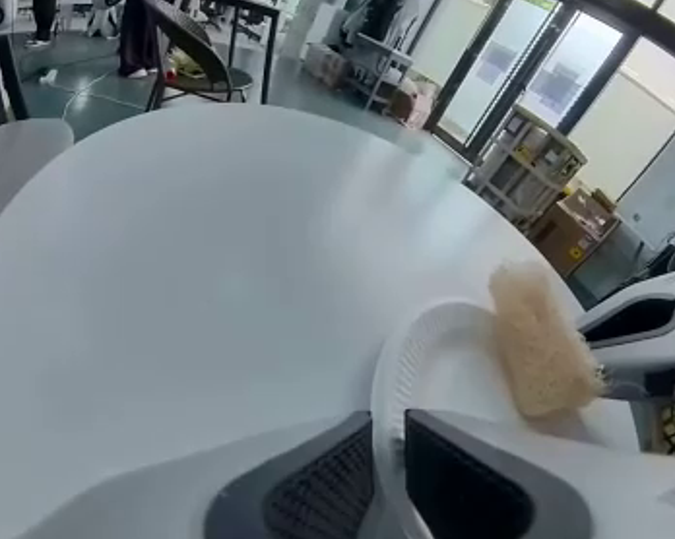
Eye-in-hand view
Judging by eye, point (x=505, y=39) is 284 cm from the camera.
Judging by eye, point (x=340, y=270) is 17 cm from the camera.
Judging by eye, point (x=578, y=221) is 210 cm from the camera.
Judging by eye, point (x=621, y=154) is 230 cm from the camera.
Judging by eye, point (x=555, y=305) is 14 cm from the camera.
